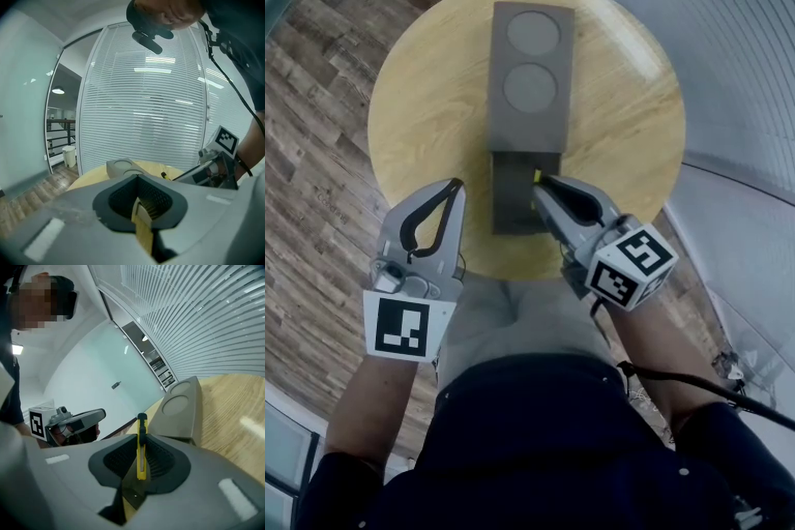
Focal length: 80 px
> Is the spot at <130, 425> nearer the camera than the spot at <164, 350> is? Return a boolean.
False
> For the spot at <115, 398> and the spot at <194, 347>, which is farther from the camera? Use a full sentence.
In this photo, of the spot at <115, 398> and the spot at <194, 347>, the more distant one is the spot at <115, 398>.
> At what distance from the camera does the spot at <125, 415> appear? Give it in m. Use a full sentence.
From the lens, the spot at <125, 415> is about 1.95 m away.
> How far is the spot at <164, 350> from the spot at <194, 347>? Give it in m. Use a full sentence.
The direct distance between the spot at <164, 350> and the spot at <194, 347> works out to 0.34 m.
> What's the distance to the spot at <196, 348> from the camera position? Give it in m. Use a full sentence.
The range from the camera to the spot at <196, 348> is 0.33 m.
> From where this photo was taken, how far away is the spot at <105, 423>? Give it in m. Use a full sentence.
Relative to the camera, the spot at <105, 423> sits at a depth of 2.03 m.
